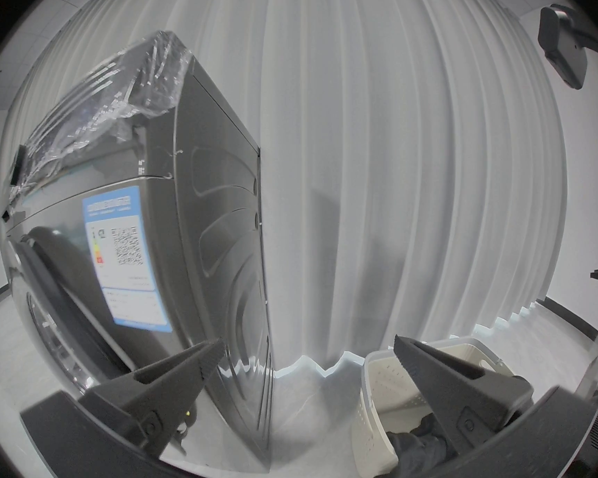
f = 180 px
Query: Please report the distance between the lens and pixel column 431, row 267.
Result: 57.5 cm
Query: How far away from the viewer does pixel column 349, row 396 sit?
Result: 53.1 cm
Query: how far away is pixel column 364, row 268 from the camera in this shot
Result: 62.5 cm
